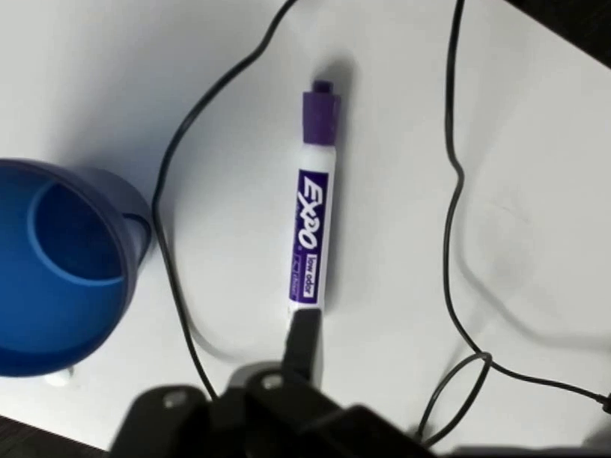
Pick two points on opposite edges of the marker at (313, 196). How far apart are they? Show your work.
Physical size: about 1.8 cm
Endpoints: (295, 195), (332, 198)
Size in the image = sqrt((332 - 295)^2 + (198 - 195)^2) = 37 px
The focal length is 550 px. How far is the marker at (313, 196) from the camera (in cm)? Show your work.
Depth = focal length * physical size / size in the image = 550 * 1.8 / 37 = 26.8 cm
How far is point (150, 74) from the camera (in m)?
0.256
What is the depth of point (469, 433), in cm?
32.3
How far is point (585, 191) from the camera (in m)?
0.293
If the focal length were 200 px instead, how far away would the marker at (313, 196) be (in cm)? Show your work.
Depth = focal length * physical size / size in the image = 200 * 1.8 / 37 = 9.7 cm
